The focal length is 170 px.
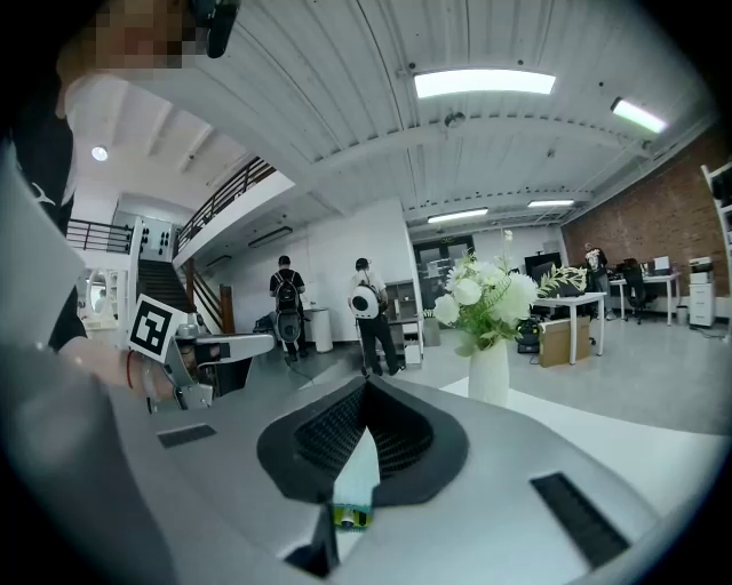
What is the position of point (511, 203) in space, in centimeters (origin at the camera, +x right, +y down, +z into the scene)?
(312.1, -189.7, 284.3)

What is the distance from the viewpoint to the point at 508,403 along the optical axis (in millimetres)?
290

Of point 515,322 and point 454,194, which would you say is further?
point 454,194

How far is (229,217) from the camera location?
244.3 cm

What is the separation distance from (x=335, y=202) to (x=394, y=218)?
1049mm

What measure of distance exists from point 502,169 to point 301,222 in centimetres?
391.2

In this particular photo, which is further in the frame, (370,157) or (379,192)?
(379,192)

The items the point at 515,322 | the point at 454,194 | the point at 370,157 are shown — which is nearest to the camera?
the point at 515,322

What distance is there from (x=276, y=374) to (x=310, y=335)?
1261 millimetres

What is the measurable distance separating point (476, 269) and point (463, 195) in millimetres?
3811

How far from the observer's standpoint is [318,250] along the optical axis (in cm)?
327.4

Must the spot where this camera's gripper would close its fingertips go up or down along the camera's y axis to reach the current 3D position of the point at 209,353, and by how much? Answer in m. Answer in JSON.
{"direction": "down", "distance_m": 0.022}

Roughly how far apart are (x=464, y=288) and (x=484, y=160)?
3.11m

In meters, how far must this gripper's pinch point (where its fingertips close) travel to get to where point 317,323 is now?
2.88

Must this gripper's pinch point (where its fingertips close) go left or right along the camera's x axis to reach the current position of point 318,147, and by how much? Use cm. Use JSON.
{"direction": "left", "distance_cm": 58.4}

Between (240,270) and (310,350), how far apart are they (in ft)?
9.13

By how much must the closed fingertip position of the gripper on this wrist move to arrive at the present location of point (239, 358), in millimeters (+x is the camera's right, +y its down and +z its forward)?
(-153, 31, 74)

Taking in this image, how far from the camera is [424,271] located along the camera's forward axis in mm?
4558

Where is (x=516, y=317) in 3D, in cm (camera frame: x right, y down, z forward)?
(20.7, 3.5, 19.5)

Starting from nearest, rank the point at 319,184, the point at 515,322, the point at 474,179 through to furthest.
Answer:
the point at 515,322, the point at 319,184, the point at 474,179

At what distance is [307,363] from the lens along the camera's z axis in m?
2.29

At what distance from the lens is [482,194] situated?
2916mm

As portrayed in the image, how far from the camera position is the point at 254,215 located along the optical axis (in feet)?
7.94

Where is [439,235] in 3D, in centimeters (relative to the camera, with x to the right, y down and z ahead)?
(190.7, -146.7, 423.0)

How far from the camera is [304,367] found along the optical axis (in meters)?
2.16

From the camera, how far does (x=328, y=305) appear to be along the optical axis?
10.309ft

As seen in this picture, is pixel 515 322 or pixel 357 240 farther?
pixel 357 240
